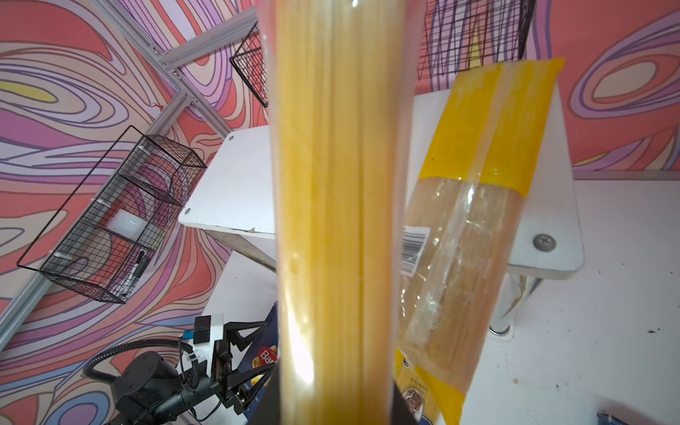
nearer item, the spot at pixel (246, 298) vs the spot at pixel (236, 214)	spot at pixel (236, 214)
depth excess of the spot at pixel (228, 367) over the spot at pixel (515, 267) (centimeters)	27
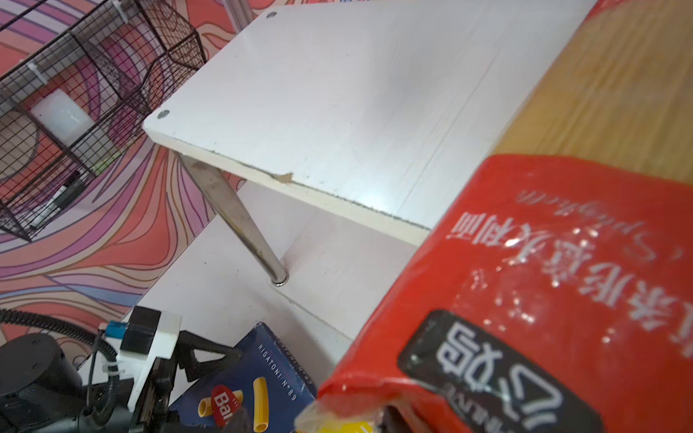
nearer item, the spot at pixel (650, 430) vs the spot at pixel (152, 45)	spot at pixel (650, 430)
